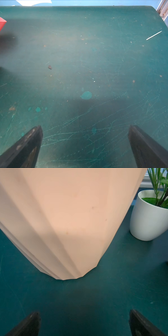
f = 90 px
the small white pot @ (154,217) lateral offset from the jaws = right 5.5 inches
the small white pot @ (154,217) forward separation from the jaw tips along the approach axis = 5.4 inches
